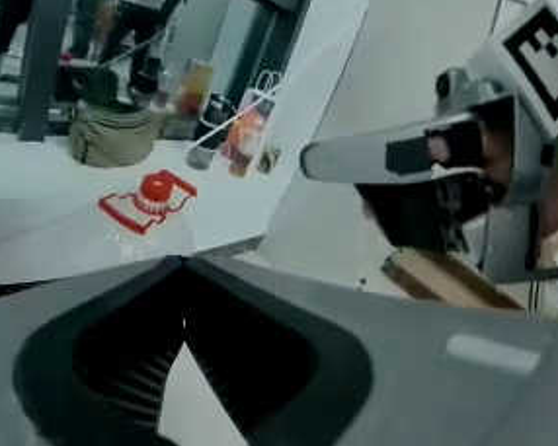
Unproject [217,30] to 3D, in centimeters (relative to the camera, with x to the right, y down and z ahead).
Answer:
(-21.8, -79.0, 102.4)

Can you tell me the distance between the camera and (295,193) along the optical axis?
1.265m

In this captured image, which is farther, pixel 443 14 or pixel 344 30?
pixel 344 30

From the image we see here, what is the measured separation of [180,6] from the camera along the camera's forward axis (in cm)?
82.1

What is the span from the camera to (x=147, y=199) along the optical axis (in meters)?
0.535

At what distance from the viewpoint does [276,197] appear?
4.240 feet

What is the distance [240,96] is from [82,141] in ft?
2.774

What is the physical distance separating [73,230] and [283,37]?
1095 millimetres

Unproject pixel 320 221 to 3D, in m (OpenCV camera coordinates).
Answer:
(0.163, -0.006, 1.224)

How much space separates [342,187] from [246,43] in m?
0.768

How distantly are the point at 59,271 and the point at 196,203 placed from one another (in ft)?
1.506

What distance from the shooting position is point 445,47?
0.825 m

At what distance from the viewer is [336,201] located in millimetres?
1171

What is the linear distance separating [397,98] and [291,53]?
48.3 cm

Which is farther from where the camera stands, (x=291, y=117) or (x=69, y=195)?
(x=291, y=117)

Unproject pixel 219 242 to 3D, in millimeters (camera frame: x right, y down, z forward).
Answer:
(-230, 82, 1193)

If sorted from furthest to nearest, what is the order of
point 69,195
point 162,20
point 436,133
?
1. point 162,20
2. point 69,195
3. point 436,133

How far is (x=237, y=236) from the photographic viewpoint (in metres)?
1.259

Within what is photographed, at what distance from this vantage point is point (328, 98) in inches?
42.77

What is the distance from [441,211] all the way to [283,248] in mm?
1143

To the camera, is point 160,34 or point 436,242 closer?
point 436,242

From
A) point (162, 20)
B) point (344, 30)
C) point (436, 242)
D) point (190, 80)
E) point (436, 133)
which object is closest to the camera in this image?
point (436, 133)

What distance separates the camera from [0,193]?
453 millimetres
